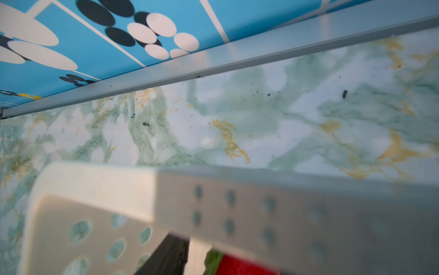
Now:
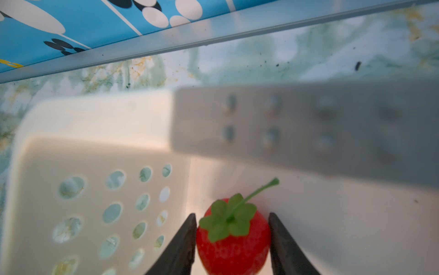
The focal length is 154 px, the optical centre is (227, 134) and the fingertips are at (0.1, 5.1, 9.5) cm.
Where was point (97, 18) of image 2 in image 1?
[106, 55]
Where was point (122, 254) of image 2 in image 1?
out of view
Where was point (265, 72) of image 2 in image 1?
[257, 102]
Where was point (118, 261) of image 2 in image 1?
out of view
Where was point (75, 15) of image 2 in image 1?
[87, 54]
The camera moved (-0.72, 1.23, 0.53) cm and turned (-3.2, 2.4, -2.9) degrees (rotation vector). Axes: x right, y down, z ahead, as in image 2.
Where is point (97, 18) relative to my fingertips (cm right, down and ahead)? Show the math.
In image 1: (106, 55)
Lens distortion: small, but non-square pixels can throw off triangulation
Depth ≈ 16.5 cm
Right of the camera ≈ -14.0 cm
Down from the camera ≈ -11.6 cm
From the fingertips = (right, down, depth) − fingertips = (-14.0, -11.6, 16.5) − (0.1, 5.1, 9.5) = (-14.1, -16.7, 7.0) cm
Between the fingers? no
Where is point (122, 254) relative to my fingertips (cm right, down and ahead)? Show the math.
In image 1: out of view, so can't triangulate
Depth ≈ 7.7 cm
Right of the camera ≈ -5.3 cm
Down from the camera ≈ 5.6 cm
From the fingertips = (right, down, depth) − fingertips = (-5.3, 5.6, 7.7) − (0.1, 5.1, 9.5) = (-5.4, 0.5, -1.8) cm
Between the fingers? no
